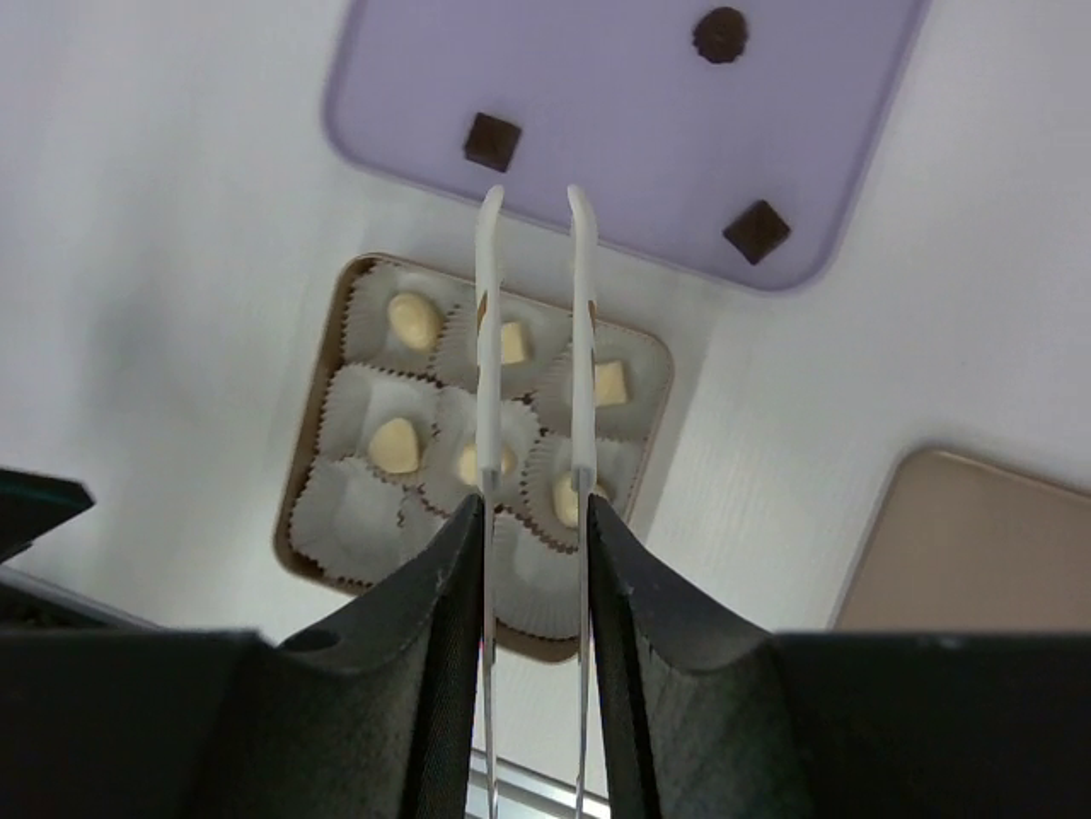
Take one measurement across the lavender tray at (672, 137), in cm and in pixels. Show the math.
Real size ≈ 31.2 cm
Edge pixels: (334, 145), (873, 145)
Apparent size = 873 - 334 = 539 px
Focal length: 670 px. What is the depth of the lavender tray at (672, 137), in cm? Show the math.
Distance = focal length × real size / apparent size = 670 × 31.2 / 539 = 38.8 cm
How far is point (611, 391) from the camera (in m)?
0.38
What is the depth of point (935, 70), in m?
0.36
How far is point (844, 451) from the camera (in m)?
0.38
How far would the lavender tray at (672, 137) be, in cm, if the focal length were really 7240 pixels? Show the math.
Distance = focal length × real size / apparent size = 7240 × 31.2 / 539 = 419.1 cm
